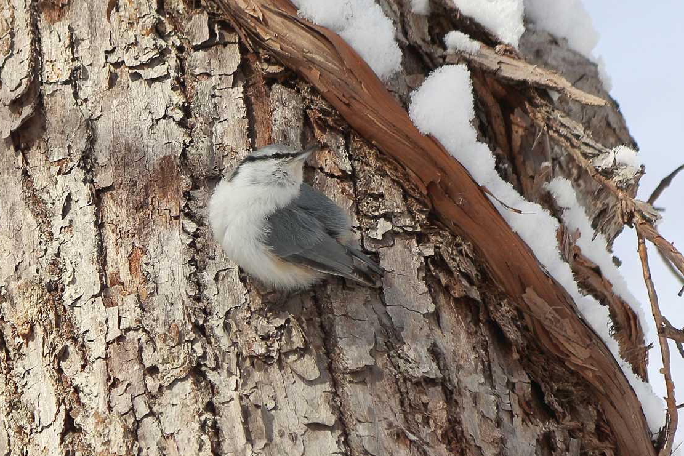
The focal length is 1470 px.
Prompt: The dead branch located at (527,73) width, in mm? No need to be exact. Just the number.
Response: 13

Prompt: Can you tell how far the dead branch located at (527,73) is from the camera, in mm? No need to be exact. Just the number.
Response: 911

